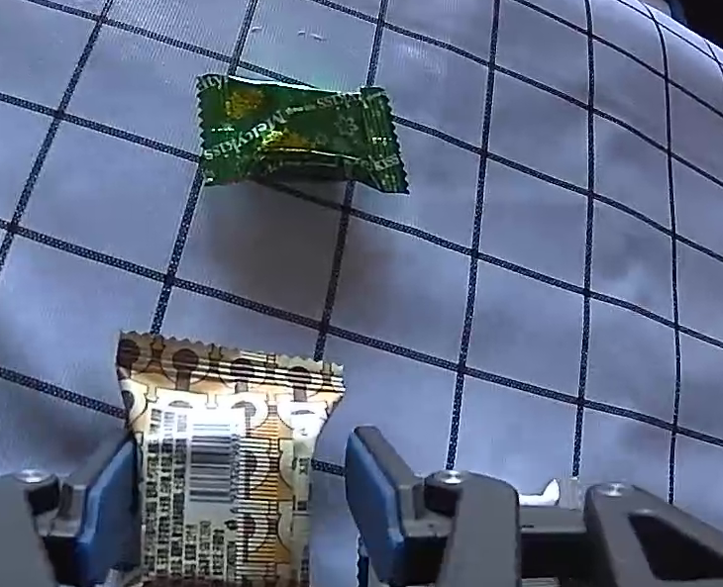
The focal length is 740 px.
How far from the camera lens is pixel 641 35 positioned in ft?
0.918

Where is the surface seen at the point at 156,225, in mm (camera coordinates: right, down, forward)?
(-51, -17, 182)

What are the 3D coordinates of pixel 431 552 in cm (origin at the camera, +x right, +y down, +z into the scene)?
(1.0, 3.6, 9.9)

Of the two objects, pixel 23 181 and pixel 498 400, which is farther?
pixel 498 400

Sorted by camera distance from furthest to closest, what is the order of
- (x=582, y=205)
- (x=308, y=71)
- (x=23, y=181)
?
(x=582, y=205) → (x=308, y=71) → (x=23, y=181)

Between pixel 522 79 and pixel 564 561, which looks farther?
pixel 522 79

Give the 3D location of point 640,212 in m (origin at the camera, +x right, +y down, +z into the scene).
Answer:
(0.099, -0.028, 0.249)

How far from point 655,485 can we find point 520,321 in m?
0.069

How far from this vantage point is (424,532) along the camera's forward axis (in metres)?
0.100

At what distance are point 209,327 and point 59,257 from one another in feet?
0.133

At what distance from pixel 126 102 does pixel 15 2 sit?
49mm

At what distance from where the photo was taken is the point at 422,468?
188 mm

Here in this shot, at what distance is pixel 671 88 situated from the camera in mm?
277

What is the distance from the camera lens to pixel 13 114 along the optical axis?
0.176 meters

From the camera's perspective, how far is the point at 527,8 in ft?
0.845

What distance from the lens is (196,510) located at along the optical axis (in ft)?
0.424

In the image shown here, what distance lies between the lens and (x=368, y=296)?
0.653ft

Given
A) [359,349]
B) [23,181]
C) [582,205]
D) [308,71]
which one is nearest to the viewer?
[23,181]

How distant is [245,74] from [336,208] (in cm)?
4.8

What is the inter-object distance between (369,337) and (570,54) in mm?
140

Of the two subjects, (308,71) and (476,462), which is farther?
(308,71)

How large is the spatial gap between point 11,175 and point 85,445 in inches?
2.80

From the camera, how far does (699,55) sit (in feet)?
0.973
